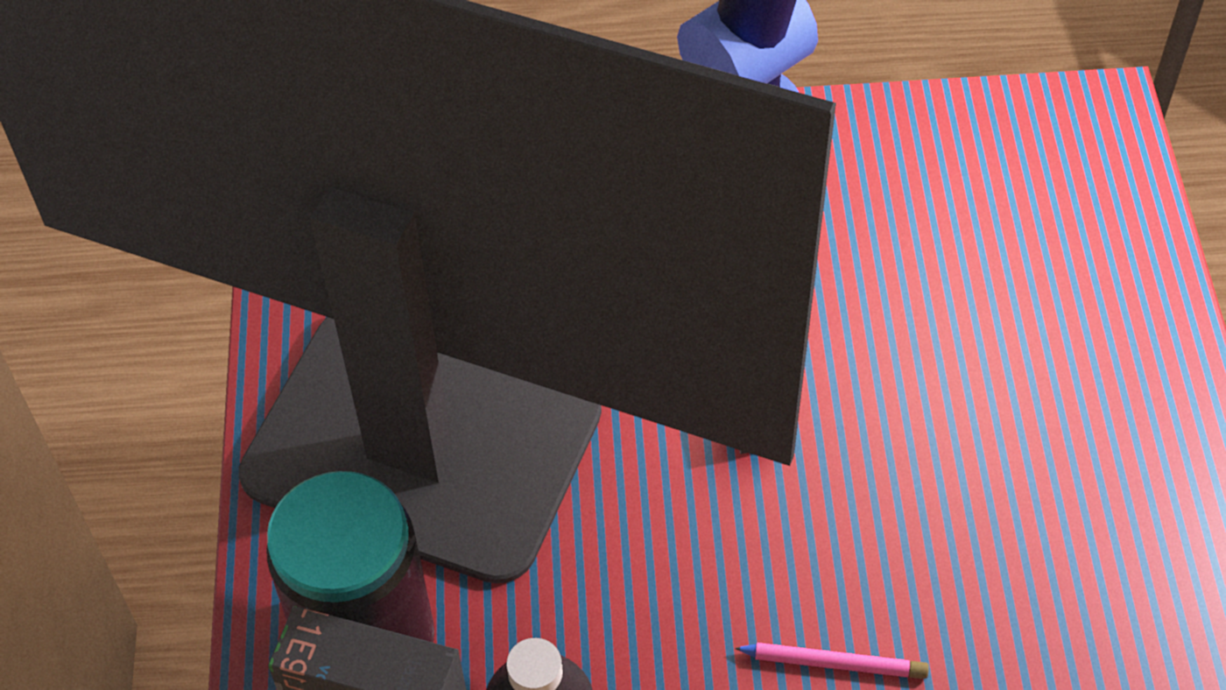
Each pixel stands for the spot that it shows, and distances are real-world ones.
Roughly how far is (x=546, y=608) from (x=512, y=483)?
9.4 centimetres

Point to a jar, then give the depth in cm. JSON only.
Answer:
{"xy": [349, 554], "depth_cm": 112.9}

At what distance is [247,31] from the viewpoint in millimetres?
1032

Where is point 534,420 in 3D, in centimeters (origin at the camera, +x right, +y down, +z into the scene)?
(-5.5, 5.3, 134.5)

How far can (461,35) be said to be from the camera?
3.168 feet

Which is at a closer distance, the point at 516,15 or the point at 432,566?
the point at 516,15

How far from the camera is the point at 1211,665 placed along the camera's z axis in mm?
1242

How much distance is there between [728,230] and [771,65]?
41.2 centimetres

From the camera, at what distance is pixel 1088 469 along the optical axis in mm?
1327

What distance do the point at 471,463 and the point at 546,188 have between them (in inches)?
13.18

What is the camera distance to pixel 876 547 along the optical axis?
4.249 ft

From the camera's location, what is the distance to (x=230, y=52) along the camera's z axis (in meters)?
1.053

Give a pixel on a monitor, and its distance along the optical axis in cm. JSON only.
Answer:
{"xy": [444, 231], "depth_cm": 111.4}

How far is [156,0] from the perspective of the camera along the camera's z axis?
40.95 inches

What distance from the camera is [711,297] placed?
3.496 ft

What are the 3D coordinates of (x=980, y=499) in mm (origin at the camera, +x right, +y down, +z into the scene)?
(252, 106, 1315)

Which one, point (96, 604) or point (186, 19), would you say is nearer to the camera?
point (186, 19)

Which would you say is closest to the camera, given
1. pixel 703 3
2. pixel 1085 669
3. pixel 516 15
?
pixel 516 15

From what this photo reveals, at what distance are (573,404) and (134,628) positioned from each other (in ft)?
3.511
